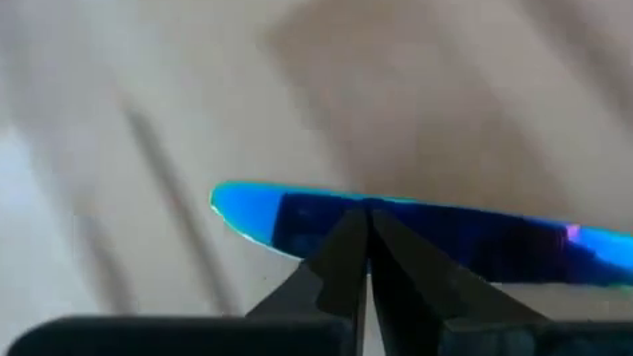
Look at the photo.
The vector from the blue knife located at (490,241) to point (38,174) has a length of 6 inches.
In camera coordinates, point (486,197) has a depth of 4 inches.
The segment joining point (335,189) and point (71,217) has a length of 3 inches.
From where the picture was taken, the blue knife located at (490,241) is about 4 inches away.
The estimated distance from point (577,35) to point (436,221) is 2 inches.
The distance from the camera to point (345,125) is 5 inches.
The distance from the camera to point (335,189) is 5 inches.
